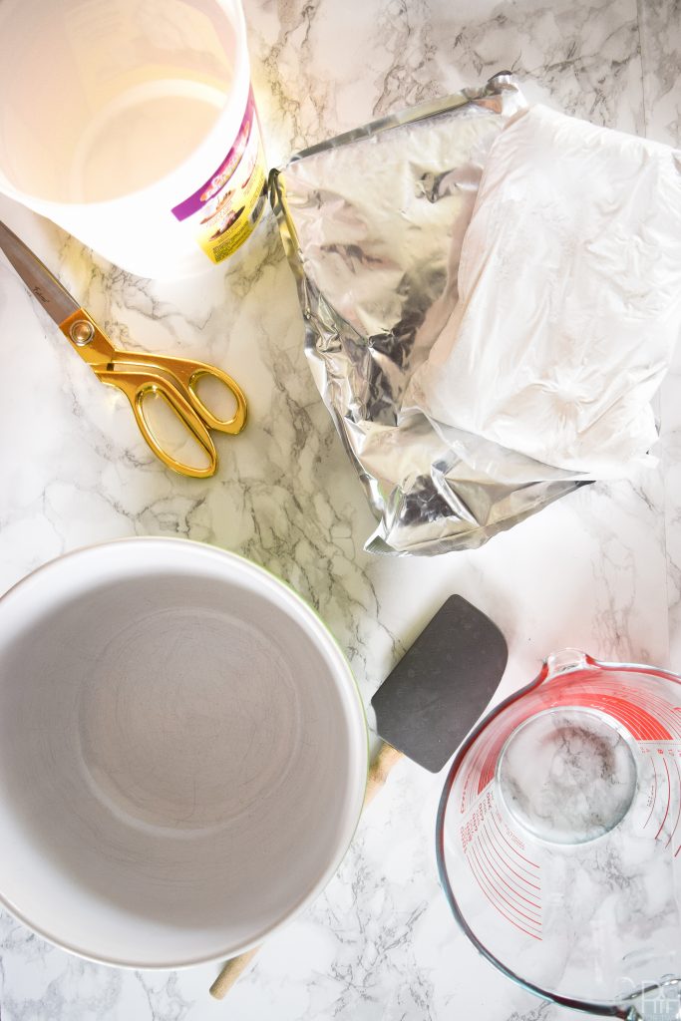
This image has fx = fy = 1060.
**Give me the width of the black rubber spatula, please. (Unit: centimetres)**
5.8

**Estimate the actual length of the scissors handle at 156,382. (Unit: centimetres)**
12.5

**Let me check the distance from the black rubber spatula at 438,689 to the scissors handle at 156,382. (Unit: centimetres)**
25.4

